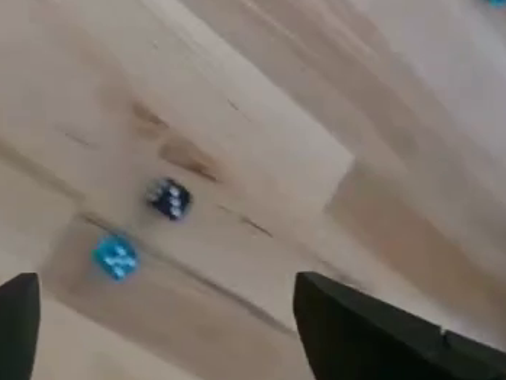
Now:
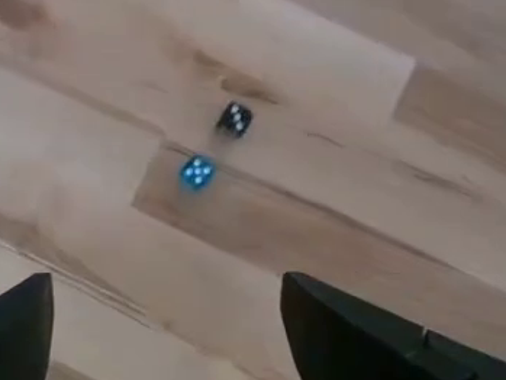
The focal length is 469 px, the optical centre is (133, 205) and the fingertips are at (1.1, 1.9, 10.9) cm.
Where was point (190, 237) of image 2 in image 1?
[95, 324]
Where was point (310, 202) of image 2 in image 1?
[232, 294]
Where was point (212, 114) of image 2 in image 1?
[144, 186]
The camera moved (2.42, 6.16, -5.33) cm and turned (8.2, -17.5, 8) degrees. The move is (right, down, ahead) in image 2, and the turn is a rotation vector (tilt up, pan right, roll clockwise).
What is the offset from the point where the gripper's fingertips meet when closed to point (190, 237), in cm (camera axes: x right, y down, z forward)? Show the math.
Same point in image 1: (95, 324)
Lens distortion: small
With the camera's turn undone = (95, 324) rotated by (-8.2, 17.5, -8) degrees = (265, 398)
Shift in y = 398 − 237 = 161 px
Pixels from centre = 398 − 205 = 193 px
Depth = (focal length × move down − pixels from centre × move ahead) ÷ shift = (469 × 6.16 − 193 × (-5.33)) ÷ 161 = (2889.04 − (-1028.69)) ÷ 161 = 3917.73 ÷ 161 = 24.3 cm
Right of the camera = (x − centre x) × depth ÷ focal length = (190 − 133) × 24.3 ÷ 469 = 3.0 cm
Down from the camera = (y − centre y) × depth ÷ focal length = (237 − 205) × 24.3 ÷ 469 = 1.7 cm
Offset = (right, down, depth) − fingertips = (3.0, 1.7, 24.3) − (1.1, 1.9, 10.9) = (1.9, -0.2, 13.4) cm
Between the fingers? no
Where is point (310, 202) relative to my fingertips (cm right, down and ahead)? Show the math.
Same point in image 1: (232, 294)
Lens distortion: small
With the camera's turn undone = (232, 294) rotated by (-8.2, 17.5, -8) degrees = (425, 354)
Shift in y = 354 − 202 = 152 px
Pixels from centre = 354 − 205 = 149 px
Depth = (focal length × move down − pixels from centre × move ahead) ÷ shift = (469 × 6.16 − 149 × (-5.33)) ÷ 152 = (2889.04 − (-794.17)) ÷ 152 = 3683.21 ÷ 152 = 24.2 cm
Right of the camera = (x − centre x) × depth ÷ focal length = (310 − 133) × 24.2 ÷ 469 = 9.1 cm
Down from the camera = (y − centre y) × depth ÷ focal length = (202 − 205) × 24.2 ÷ 469 = -0.2 cm
Offset = (right, down, depth) − fingertips = (9.1, -0.2, 24.2) − (1.1, 1.9, 10.9) = (8.0, -2.1, 13.3) cm
Between the fingers? no
